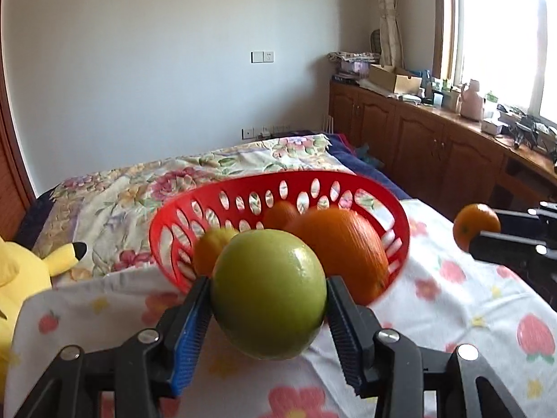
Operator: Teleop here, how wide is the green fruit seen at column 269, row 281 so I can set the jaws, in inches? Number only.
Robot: 1.7
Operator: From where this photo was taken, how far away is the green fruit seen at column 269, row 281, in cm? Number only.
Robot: 9.6
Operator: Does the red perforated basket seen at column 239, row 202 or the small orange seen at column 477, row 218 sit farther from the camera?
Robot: red perforated basket
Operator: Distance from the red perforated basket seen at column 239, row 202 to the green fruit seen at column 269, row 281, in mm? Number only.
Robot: 266
